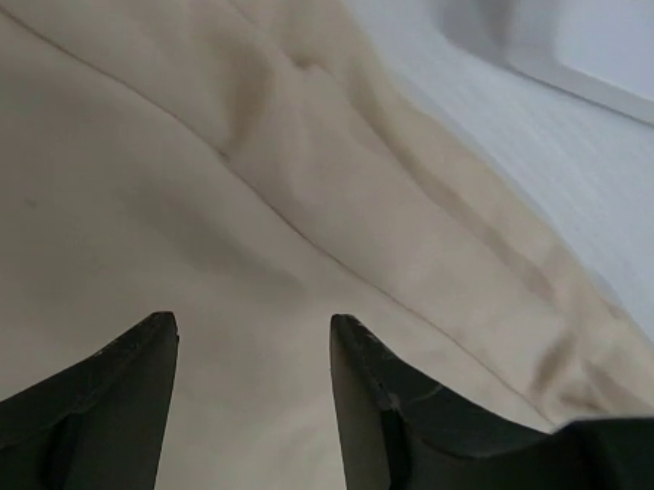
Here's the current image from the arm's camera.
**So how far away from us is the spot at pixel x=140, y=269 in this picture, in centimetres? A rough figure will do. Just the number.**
18

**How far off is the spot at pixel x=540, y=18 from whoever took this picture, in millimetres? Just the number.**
184

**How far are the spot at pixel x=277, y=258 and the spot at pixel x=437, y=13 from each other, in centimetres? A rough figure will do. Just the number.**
10

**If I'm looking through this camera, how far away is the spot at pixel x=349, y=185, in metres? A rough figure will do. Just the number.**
0.19

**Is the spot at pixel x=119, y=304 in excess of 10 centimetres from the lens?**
yes

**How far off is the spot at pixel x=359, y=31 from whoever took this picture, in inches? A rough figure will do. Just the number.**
7

